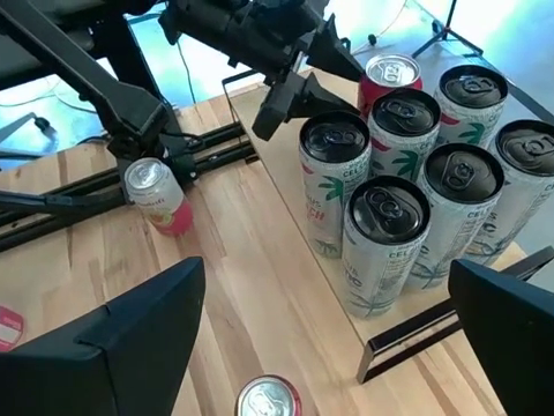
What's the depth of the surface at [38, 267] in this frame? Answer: around 0.61 metres
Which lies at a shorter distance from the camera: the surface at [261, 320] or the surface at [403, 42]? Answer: the surface at [261, 320]
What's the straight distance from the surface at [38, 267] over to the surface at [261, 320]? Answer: around 0.37 metres
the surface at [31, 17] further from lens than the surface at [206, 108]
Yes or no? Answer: no
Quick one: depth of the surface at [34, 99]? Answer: around 2.24 metres
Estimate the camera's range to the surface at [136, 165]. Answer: around 0.53 metres
